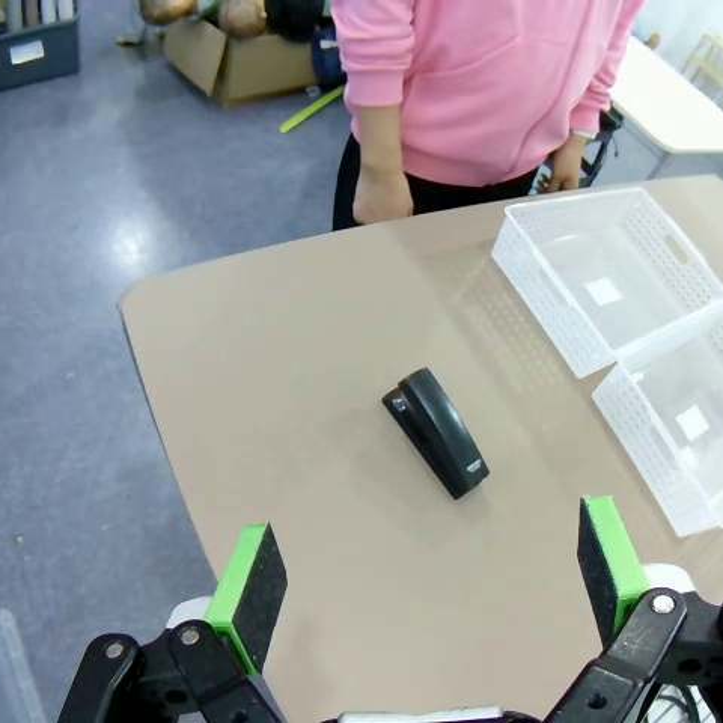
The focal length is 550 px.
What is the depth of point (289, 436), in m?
0.479
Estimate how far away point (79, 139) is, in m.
1.830
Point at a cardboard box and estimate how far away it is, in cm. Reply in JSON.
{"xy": [229, 68], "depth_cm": 189.5}
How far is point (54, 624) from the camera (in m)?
1.012
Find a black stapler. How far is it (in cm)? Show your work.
Location: (417, 402)
Edges: (402, 381), (476, 484)
Apparent size = sqrt((476 - 402)^2 + (484 - 381)^2) = 127 px
Physical size: about 11.1 cm
Distance from the camera = focal length * physical size / apparent size = 550 * 11.1 / 127 = 48.1 cm
